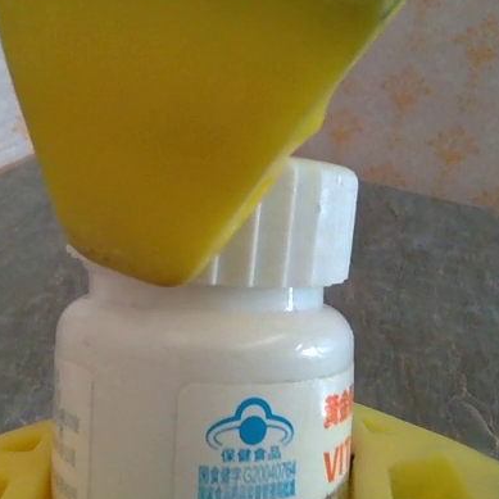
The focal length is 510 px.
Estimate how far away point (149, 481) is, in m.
0.058
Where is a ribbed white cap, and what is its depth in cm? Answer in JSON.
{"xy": [295, 240], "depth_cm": 6.3}
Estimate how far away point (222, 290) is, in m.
0.063
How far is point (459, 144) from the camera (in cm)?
61.9
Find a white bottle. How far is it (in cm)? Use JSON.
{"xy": [204, 393], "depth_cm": 5.8}
